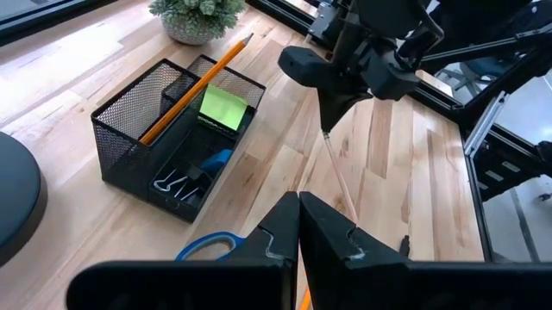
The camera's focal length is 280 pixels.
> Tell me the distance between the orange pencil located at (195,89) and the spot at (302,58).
approx 4.7 inches
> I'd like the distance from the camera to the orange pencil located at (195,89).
Its depth is about 10.6 inches.
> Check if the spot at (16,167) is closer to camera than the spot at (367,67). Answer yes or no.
Yes
